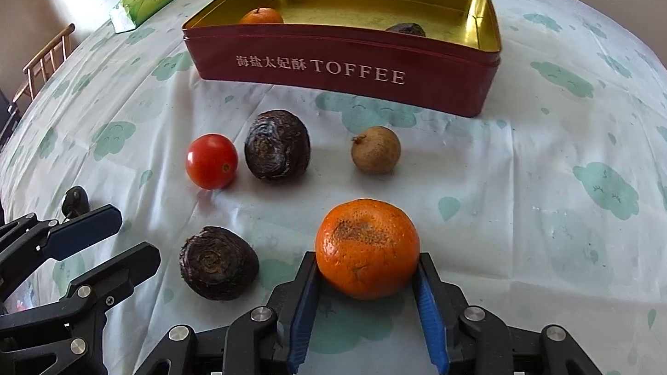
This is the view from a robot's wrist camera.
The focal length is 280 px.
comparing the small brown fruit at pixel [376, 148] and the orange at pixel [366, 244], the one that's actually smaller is the small brown fruit.
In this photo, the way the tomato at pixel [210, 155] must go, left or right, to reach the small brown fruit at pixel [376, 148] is right.
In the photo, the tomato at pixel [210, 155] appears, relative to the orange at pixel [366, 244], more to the left.
